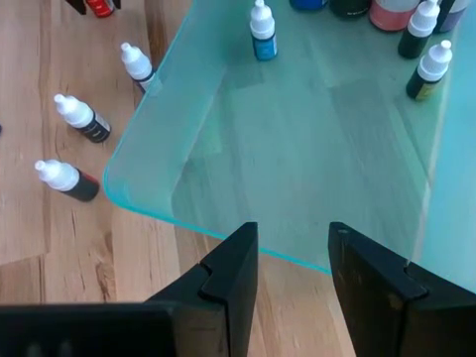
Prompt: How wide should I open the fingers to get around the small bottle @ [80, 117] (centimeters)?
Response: roughly 1.7 centimeters

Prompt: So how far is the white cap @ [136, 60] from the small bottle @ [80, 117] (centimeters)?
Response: roughly 5.5 centimeters

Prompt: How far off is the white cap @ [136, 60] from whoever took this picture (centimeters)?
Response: roughly 22.6 centimeters

